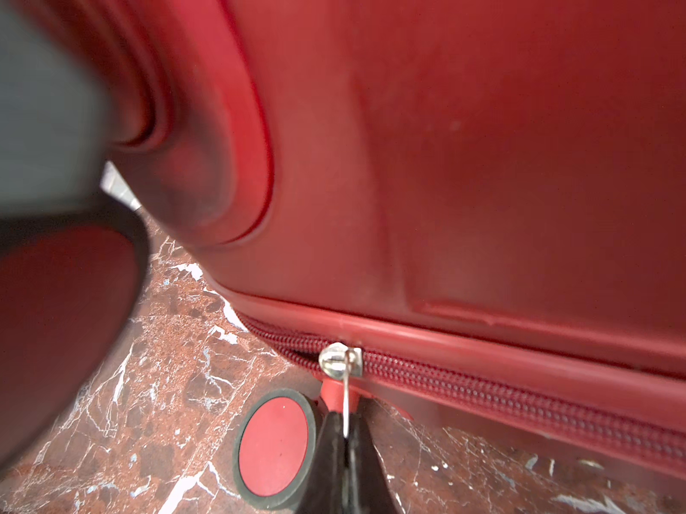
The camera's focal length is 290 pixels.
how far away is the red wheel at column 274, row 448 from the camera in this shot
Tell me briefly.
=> The distance between the lens and the red wheel at column 274, row 448 is 19.6 centimeters.
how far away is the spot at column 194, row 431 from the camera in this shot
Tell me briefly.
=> The distance between the lens and the spot at column 194, row 431 is 22.7 centimeters.
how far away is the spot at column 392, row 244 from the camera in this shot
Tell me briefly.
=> The distance between the lens and the spot at column 392, row 244 is 6.6 centimeters.
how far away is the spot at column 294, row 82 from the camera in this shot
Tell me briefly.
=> The distance between the lens and the spot at column 294, row 82 is 5.3 centimeters.
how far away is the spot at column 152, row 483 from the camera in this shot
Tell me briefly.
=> The distance between the lens and the spot at column 152, row 483 is 21.2 centimeters.
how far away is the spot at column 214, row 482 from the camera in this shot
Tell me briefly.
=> The distance between the lens and the spot at column 214, row 482 is 20.1 centimeters.
